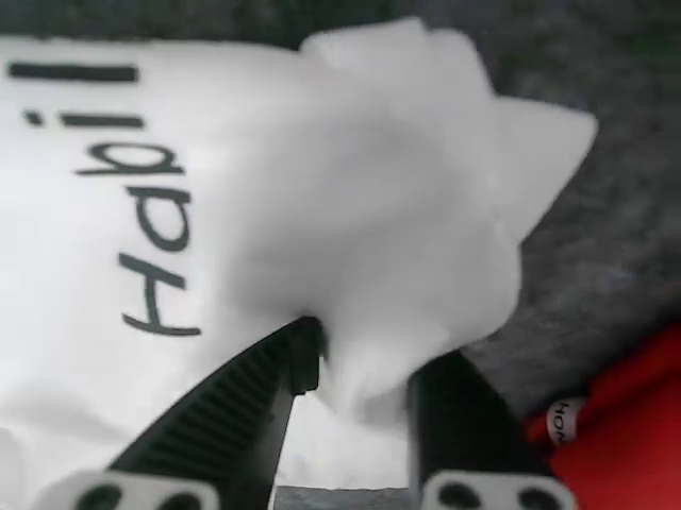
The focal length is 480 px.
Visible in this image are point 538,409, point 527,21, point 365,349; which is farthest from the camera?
point 538,409

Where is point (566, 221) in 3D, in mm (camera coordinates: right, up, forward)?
(43, 7, 95)

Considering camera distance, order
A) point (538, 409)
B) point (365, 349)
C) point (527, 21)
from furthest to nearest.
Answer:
point (538, 409) > point (365, 349) > point (527, 21)

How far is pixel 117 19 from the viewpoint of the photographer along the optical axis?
7.5 centimetres

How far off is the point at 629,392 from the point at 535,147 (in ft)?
0.234

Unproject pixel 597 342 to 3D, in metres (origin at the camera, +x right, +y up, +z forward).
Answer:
(0.062, -0.022, 0.120)

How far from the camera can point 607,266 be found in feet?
0.336

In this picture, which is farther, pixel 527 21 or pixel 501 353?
pixel 501 353

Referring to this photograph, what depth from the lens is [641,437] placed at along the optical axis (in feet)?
0.366

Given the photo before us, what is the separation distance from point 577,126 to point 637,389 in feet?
0.231

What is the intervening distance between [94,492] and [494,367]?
9.7 cm

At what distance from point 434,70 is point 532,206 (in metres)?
0.033

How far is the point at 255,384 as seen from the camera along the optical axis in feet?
0.332

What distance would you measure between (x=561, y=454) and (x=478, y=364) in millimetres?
32

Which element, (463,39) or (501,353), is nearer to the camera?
(463,39)

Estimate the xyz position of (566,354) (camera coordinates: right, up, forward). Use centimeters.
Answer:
(5.6, -2.6, 12.4)

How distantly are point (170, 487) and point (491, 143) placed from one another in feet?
0.246

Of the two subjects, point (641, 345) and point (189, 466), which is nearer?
point (189, 466)

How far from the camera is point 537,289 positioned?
0.357ft

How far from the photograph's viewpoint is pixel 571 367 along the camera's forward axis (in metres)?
0.128

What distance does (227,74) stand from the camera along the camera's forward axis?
79 millimetres

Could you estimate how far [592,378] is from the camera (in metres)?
0.130

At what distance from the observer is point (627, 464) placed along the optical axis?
11.4cm
